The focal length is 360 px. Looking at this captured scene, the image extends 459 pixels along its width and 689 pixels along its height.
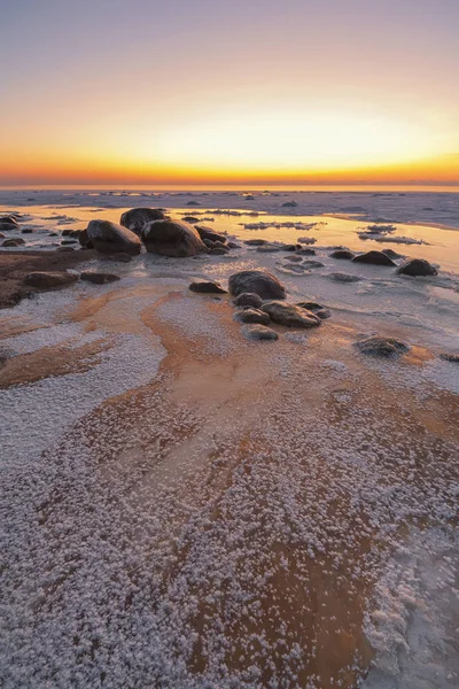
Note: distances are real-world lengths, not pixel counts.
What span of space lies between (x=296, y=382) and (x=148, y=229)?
8578 mm

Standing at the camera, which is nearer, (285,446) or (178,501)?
(178,501)

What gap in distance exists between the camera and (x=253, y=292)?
6715 mm

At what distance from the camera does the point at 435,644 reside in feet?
5.46

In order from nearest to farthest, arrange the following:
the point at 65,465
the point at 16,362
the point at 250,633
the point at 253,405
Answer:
the point at 250,633 < the point at 65,465 < the point at 253,405 < the point at 16,362

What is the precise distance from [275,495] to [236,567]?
56 cm

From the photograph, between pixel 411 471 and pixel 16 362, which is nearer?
pixel 411 471

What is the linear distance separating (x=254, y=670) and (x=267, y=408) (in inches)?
78.5

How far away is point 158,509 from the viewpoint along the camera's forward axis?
2271mm

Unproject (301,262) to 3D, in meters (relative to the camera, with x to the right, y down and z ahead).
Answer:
(2.05, -2.35, 10.27)

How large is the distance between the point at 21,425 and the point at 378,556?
2786mm

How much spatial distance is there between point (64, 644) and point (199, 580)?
651 mm

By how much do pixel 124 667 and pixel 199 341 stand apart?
352 centimetres

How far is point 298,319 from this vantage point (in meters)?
5.45

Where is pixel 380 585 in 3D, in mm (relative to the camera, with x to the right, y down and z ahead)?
(799, 1272, 1900)

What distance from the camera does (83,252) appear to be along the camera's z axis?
1034 cm

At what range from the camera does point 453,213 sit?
2514 cm

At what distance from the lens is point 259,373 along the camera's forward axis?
399 centimetres

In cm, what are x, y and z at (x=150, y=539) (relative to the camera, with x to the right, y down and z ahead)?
(-46, 113, 208)

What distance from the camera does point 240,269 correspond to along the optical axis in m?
9.43

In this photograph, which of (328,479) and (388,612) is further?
(328,479)

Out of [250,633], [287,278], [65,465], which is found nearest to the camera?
[250,633]

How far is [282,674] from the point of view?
5.08ft
